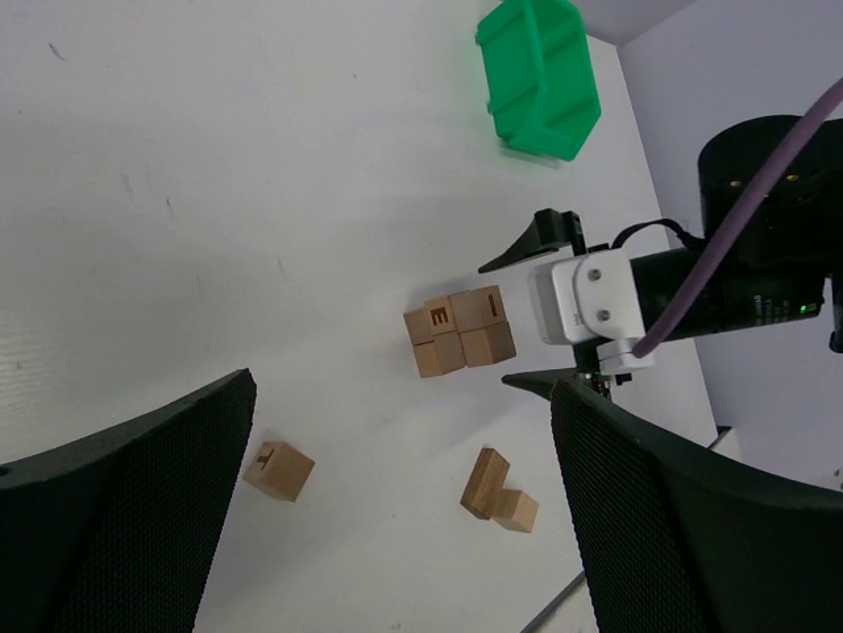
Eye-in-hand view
Would you mind estimating how wide the slotted block @ (440,356) is? Measure in meters. Format: JSON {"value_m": 0.033}
Before I do anything, I need to know how wide the cube @ (488,346) is. Measure in meters. Format: JSON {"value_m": 0.027}
How long is it, the cube @ (488,346)? Measure in meters. Format: JSON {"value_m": 0.040}
